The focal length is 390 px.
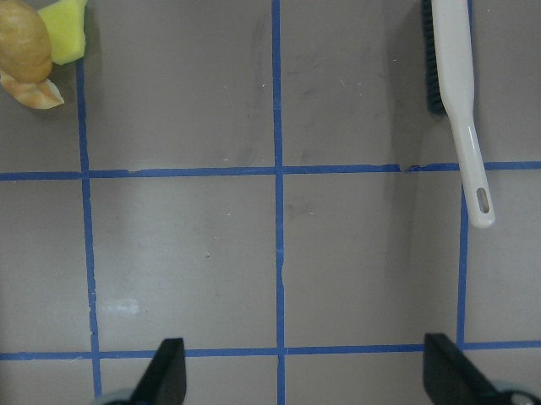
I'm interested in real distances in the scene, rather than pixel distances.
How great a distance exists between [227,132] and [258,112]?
4.5cm

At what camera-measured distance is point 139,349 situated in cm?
51.7

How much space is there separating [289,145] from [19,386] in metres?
0.48

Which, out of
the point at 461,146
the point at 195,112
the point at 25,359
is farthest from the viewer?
the point at 25,359

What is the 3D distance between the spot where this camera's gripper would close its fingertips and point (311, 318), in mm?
368

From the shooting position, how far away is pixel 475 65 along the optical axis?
0.48 m

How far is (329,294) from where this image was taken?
0.51m

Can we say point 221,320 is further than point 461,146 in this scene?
Yes

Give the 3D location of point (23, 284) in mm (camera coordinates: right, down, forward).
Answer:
(-322, 105, 507)

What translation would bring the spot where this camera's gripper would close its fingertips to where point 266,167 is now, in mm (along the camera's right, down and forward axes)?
(-18, -104, 333)

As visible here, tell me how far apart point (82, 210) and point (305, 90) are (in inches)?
12.56

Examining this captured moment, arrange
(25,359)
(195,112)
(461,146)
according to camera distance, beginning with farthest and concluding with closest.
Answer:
(25,359) > (195,112) > (461,146)

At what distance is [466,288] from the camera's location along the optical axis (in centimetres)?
51.1

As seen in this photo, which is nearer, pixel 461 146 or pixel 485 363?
pixel 461 146

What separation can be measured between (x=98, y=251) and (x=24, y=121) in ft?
0.61

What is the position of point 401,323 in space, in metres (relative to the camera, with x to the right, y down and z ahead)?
(0.170, 0.158, 0.516)

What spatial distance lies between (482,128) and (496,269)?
0.18 meters

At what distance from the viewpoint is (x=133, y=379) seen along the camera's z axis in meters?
0.52

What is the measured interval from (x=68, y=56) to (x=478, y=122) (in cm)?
50.4

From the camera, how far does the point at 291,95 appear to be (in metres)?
0.48

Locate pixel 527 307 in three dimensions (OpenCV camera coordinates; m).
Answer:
(0.338, 0.137, 0.515)

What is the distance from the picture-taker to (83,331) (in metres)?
0.51

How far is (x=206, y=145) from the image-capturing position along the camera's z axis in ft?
1.61

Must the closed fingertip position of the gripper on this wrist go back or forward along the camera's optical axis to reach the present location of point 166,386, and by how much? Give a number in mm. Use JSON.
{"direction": "back", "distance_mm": 38}

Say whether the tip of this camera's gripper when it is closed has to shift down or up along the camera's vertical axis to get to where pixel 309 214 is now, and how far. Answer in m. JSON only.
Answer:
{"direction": "up", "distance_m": 0.044}

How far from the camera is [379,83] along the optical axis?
0.48m
